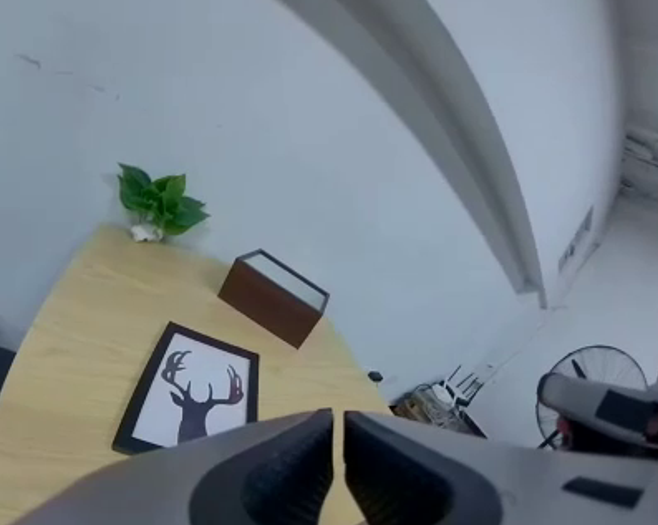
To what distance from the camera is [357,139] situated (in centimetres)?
65.2

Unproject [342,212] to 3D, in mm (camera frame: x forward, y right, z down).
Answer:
(742, 39, -149)

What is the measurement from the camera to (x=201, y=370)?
0.312m

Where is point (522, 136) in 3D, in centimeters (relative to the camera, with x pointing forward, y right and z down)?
(67.0, 63.7, -43.8)

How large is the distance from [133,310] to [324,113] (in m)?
0.588

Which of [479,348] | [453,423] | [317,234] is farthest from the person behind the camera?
[479,348]

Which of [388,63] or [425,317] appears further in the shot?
[425,317]

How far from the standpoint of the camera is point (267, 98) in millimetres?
519

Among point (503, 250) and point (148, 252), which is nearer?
point (148, 252)

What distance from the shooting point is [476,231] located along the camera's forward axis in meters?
1.064

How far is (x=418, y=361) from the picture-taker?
143.5 centimetres

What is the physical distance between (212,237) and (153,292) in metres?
0.249

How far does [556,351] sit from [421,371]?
1.636 metres

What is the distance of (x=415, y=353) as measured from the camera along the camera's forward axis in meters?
1.367

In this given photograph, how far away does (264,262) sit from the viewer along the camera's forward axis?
1.784 feet

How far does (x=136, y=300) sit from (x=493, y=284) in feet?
5.609

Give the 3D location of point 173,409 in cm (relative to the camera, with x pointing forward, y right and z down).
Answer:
(23.7, -18.6, 16.9)

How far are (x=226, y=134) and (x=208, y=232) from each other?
239 millimetres

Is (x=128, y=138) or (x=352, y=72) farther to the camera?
(x=352, y=72)

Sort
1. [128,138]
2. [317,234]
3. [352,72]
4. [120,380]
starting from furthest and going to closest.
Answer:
1. [317,234]
2. [352,72]
3. [128,138]
4. [120,380]

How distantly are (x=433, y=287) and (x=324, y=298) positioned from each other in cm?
75.6

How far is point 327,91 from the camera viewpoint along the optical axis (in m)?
0.561

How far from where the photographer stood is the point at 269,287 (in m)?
0.483
